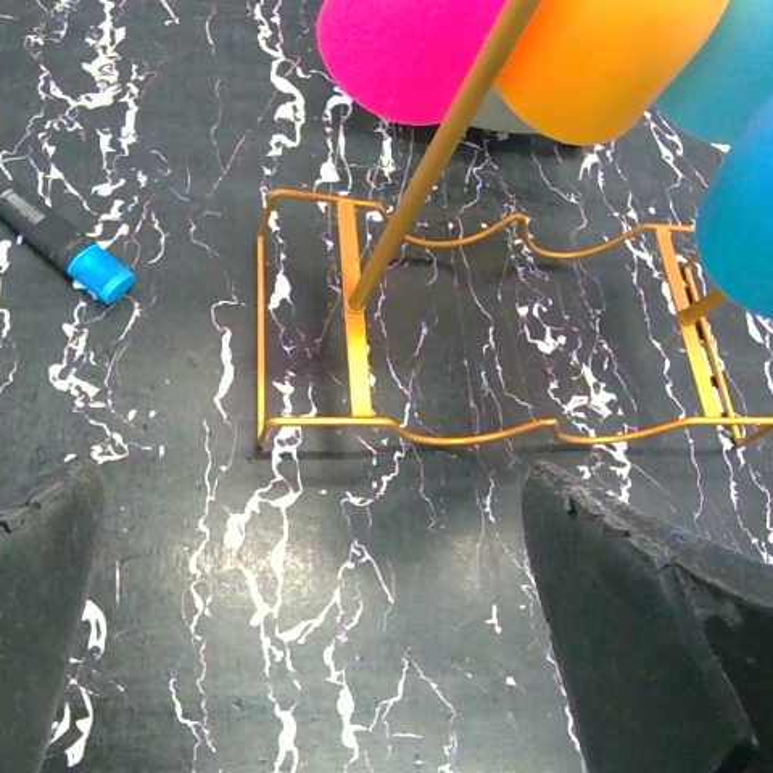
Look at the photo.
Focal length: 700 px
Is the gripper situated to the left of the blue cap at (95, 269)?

No.

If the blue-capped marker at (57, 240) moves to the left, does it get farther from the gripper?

Yes.

